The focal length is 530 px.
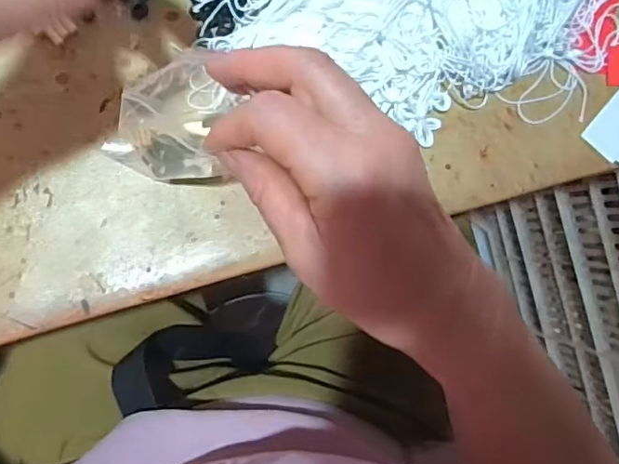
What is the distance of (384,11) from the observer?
29.1cm

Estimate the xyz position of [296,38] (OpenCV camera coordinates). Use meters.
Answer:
(-0.007, -0.115, 0.307)

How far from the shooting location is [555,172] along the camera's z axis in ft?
1.104

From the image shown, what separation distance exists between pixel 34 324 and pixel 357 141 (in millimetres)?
219

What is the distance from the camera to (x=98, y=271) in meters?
0.305

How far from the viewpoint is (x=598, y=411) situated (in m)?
0.624

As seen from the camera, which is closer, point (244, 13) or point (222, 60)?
point (222, 60)

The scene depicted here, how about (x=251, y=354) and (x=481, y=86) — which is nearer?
(x=481, y=86)

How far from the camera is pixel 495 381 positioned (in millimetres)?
232

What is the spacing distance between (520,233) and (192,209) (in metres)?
0.493

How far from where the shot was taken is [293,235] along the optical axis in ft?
0.697

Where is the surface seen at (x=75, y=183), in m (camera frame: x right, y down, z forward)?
(-0.136, -0.029, 0.308)

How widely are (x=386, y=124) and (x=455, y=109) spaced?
0.156 metres

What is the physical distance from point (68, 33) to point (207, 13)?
0.273ft

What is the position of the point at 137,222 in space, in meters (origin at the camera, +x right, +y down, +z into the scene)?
(-0.100, -0.006, 0.309)

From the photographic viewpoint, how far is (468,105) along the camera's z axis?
332mm

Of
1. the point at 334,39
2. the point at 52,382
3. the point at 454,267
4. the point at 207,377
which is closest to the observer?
the point at 454,267

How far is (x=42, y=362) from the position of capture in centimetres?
41.7

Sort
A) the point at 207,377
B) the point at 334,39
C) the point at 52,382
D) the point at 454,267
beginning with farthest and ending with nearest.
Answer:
the point at 207,377
the point at 52,382
the point at 334,39
the point at 454,267

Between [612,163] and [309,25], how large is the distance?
0.209 m

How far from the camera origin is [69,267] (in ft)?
0.996

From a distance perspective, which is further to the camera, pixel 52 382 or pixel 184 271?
pixel 52 382

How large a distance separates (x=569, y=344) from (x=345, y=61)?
506 mm
